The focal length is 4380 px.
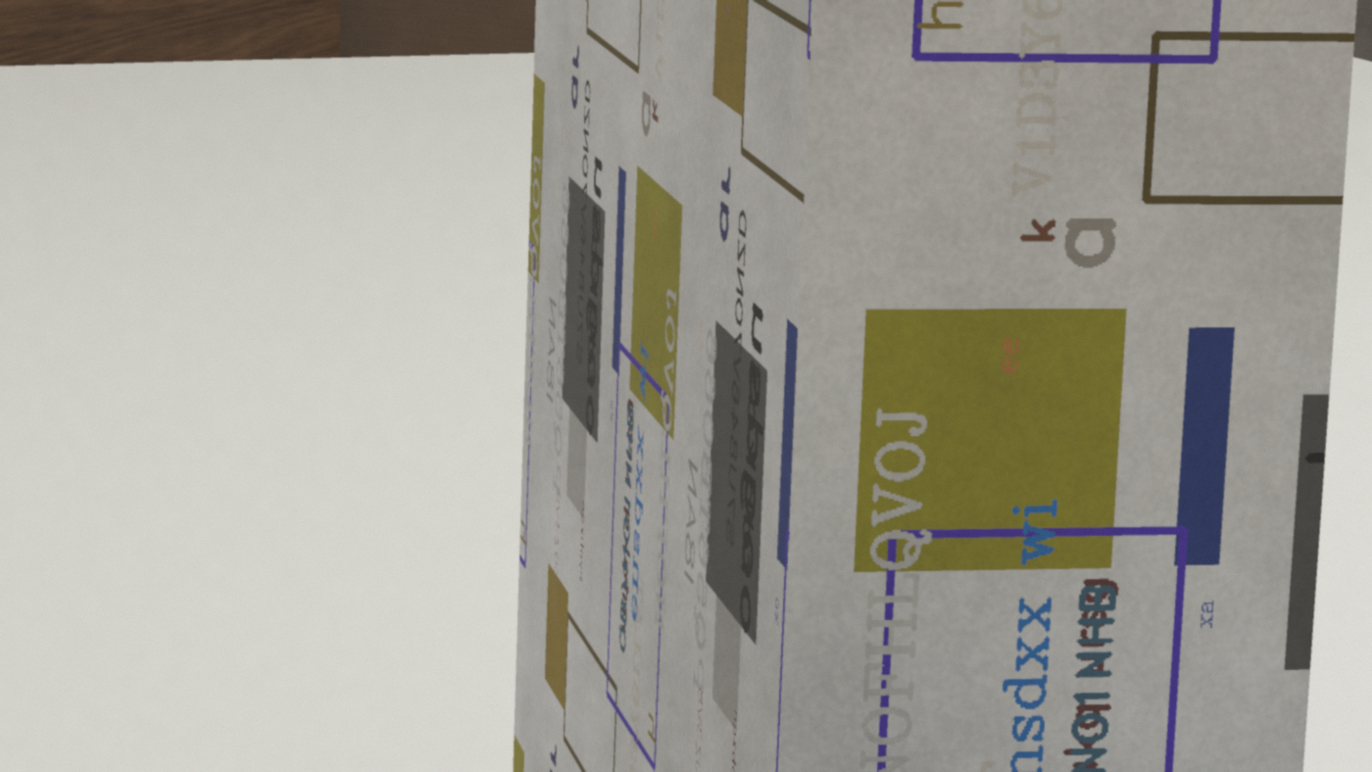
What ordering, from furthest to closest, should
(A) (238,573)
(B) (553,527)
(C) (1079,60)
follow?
1. (A) (238,573)
2. (B) (553,527)
3. (C) (1079,60)

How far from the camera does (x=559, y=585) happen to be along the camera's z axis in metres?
0.610

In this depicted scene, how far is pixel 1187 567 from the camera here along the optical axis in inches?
18.86

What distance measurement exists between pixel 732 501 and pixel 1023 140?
5.9 cm

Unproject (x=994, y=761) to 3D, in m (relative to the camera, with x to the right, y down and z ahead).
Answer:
(0.034, 0.041, 0.479)

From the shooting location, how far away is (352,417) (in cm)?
104.7

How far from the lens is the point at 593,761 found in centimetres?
58.5

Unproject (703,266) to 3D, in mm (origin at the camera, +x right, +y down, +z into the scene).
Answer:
(2, -14, 513)

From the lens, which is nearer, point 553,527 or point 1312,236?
point 1312,236

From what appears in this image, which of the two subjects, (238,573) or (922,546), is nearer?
(922,546)

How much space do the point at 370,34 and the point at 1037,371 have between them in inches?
156.72

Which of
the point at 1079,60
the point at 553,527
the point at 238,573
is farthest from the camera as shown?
the point at 238,573

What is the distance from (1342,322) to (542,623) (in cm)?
62.1

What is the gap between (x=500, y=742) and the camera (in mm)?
793

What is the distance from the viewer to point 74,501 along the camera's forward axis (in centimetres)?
95.7

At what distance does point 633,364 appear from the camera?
55.5 cm

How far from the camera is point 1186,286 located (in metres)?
0.472

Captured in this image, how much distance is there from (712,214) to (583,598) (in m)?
0.099

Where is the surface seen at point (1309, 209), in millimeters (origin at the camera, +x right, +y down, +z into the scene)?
(67, -19, 473)

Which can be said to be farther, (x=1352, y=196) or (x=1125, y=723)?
(x=1352, y=196)

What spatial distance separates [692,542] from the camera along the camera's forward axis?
52.0cm

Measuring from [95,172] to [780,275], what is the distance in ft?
3.026

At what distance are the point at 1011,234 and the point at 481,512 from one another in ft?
1.646
